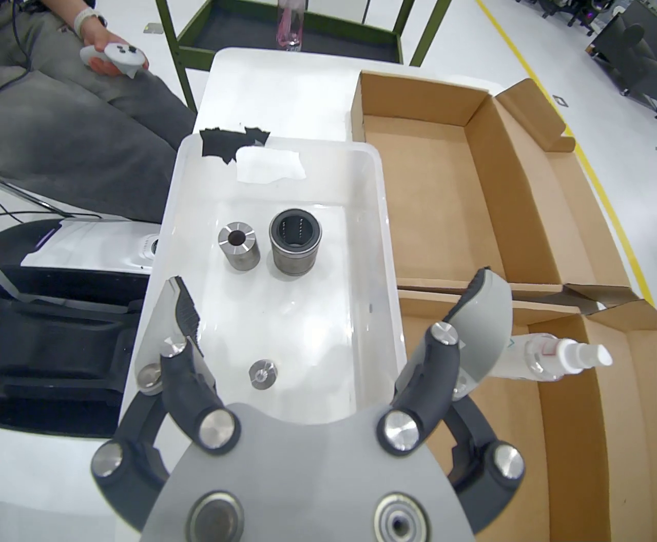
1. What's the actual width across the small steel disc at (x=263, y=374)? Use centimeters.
2.3 centimeters.
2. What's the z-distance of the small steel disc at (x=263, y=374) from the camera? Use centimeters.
21.0 centimeters.
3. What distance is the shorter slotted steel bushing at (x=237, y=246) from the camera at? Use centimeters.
25.2 centimeters.
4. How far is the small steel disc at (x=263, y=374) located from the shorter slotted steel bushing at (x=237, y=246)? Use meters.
0.126 meters.
